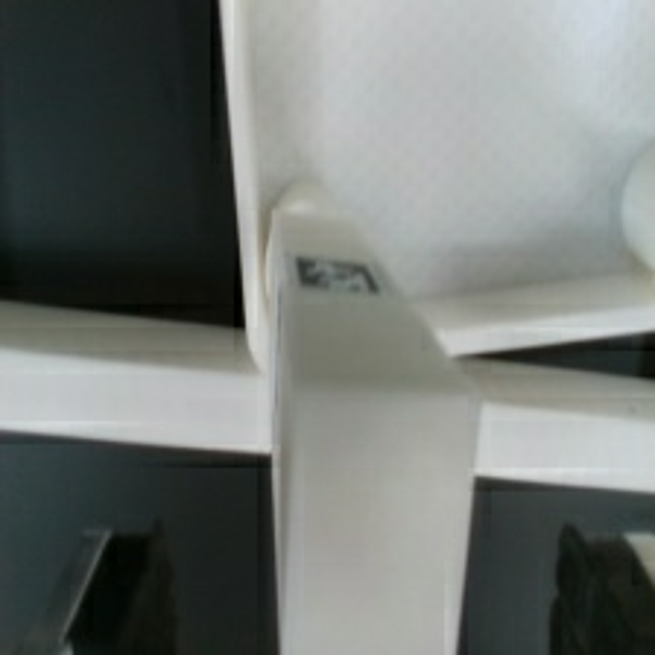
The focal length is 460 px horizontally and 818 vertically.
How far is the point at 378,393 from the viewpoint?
7.0 centimetres

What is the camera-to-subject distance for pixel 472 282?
0.22 metres

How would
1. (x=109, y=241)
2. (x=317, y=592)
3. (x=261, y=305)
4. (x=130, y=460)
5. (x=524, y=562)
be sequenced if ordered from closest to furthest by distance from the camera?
(x=317, y=592) < (x=261, y=305) < (x=109, y=241) < (x=130, y=460) < (x=524, y=562)

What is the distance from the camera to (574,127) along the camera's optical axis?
0.21 meters

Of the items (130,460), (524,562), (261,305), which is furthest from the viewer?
(524,562)

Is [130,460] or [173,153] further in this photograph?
[130,460]

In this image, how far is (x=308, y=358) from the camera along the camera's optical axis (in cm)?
7.6

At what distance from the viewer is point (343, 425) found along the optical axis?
70mm

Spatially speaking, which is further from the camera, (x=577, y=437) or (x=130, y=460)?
(x=130, y=460)

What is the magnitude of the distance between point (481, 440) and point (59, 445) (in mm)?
199

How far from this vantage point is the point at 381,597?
0.250 ft

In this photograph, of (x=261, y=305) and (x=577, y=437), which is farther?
(x=577, y=437)

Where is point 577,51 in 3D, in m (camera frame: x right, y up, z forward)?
(0.107, 0.066, 0.202)

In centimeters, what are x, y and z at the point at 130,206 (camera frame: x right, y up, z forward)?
(-8.9, 2.9, 20.5)

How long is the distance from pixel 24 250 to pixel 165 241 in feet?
0.20

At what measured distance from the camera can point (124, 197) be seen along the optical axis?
8.05 inches

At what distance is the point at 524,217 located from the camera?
0.705ft

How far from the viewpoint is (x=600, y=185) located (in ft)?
0.70

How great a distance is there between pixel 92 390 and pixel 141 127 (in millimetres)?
66

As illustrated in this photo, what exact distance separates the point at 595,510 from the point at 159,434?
227mm

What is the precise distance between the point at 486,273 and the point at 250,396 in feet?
0.38

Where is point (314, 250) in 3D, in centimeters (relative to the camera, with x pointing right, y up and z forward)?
(-0.5, 1.2, 13.0)

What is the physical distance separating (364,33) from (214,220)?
8.0cm
